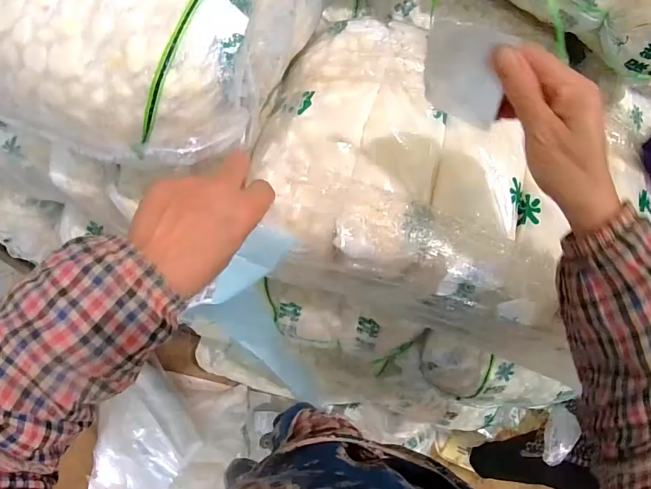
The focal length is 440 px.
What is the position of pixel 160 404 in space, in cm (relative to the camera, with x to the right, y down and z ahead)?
(-44.8, 43.0, 106.9)

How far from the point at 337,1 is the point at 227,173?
35.0cm

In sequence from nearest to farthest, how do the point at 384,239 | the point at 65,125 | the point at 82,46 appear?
the point at 82,46 < the point at 65,125 < the point at 384,239

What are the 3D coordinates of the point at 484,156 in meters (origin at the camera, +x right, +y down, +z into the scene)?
(0.139, -0.078, 0.360)

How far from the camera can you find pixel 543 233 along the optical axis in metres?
0.347

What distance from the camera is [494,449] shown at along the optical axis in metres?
0.969

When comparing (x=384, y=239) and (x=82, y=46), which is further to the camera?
(x=384, y=239)

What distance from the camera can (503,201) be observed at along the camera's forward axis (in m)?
0.354

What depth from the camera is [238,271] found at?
34.3 centimetres

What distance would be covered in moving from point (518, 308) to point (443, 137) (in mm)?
162

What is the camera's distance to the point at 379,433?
42.68 inches

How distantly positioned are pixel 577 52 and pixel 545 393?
1.568 ft

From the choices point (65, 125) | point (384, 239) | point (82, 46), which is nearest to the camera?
point (82, 46)

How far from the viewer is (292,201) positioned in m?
0.347

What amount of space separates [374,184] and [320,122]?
0.242 ft

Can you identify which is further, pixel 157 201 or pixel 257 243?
pixel 257 243

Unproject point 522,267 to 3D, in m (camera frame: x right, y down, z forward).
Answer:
(0.166, 0.017, 0.341)

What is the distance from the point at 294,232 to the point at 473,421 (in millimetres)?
728

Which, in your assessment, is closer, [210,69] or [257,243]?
[210,69]

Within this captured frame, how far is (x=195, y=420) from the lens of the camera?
105.9 cm

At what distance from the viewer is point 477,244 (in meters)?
0.347

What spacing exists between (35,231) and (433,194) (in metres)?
0.564

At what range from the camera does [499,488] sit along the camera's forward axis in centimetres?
111.2
